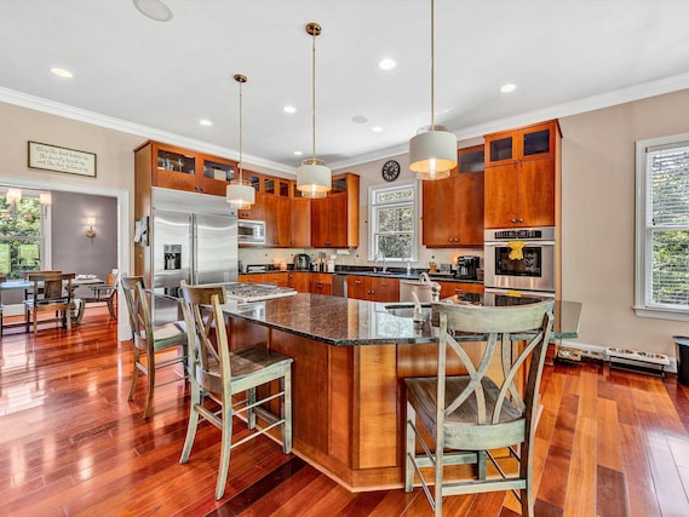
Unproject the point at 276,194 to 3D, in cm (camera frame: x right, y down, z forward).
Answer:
(-122, -118, 599)

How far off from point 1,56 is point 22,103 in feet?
3.14

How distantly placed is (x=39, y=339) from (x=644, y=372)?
7456mm

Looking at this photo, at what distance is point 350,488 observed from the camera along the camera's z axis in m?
1.69

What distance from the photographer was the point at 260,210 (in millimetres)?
5748

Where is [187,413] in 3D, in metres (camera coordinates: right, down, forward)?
(-1.21, 1.20, 2.57)

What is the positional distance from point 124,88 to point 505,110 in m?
4.30

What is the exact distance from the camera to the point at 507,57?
276 centimetres

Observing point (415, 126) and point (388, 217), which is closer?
point (415, 126)

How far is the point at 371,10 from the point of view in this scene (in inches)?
89.7

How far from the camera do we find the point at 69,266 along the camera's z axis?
7353mm

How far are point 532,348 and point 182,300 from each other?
1868 mm

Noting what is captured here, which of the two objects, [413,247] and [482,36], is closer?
[482,36]

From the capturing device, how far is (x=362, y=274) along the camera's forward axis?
5.17 metres

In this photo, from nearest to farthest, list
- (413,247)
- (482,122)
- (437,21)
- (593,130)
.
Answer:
(437,21), (593,130), (482,122), (413,247)

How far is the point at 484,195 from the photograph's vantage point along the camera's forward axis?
12.6ft

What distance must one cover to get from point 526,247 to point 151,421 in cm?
384

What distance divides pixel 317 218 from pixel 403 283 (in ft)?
7.94

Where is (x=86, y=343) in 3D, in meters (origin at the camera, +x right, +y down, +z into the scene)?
(-3.48, 1.15, 4.57)

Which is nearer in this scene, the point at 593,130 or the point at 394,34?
the point at 394,34

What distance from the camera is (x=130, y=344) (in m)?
4.48

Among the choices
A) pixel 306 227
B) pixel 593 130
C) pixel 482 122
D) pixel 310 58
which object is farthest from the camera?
pixel 306 227

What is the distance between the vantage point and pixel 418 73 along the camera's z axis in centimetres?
307
